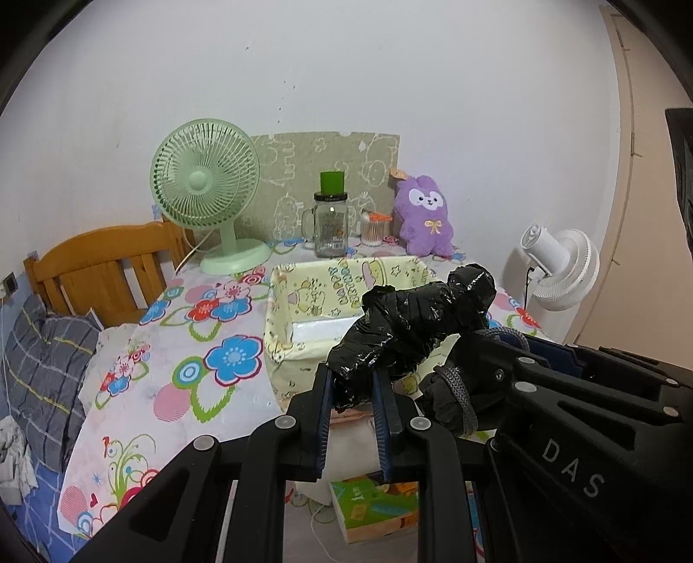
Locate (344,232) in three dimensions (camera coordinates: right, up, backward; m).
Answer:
(-0.010, 0.150, -0.559)

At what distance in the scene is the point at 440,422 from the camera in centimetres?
13.7

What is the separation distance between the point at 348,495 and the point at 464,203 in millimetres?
770

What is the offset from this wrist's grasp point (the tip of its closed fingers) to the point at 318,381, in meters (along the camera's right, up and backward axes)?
(-0.012, 0.004, 0.029)

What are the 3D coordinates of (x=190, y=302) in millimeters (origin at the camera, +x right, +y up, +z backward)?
(-291, 1, -429)

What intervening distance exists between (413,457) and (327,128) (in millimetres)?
675

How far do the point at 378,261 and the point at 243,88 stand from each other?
1.833 feet

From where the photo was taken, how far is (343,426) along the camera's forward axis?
0.737 feet

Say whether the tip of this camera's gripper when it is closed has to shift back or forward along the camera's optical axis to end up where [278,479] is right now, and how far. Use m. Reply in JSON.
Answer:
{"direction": "back", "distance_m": 0.076}

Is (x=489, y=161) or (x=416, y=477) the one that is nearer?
(x=416, y=477)

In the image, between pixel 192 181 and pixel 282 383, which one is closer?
pixel 282 383

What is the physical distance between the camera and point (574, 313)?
1.012 m

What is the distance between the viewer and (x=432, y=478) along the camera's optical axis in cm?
5.1

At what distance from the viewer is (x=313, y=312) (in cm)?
36.0

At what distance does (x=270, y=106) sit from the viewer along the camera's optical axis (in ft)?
1.612

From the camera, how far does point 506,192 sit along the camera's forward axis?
685 mm

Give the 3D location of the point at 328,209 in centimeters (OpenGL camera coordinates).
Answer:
(-4.4, 19.2, -52.6)

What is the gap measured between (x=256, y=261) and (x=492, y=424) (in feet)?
1.772

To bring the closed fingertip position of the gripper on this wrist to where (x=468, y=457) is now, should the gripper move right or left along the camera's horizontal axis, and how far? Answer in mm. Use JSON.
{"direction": "right", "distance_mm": 34}

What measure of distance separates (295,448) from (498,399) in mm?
94

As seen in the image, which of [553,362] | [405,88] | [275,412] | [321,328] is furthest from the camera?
[405,88]

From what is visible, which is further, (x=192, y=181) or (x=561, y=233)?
(x=561, y=233)

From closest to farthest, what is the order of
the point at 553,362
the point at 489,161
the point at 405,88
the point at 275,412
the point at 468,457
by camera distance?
1. the point at 468,457
2. the point at 553,362
3. the point at 275,412
4. the point at 405,88
5. the point at 489,161

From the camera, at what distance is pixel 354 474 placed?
18.6 cm

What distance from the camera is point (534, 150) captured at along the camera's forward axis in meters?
0.605

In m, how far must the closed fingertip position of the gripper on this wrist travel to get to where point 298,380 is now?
0.103

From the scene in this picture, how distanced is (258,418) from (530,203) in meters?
0.968
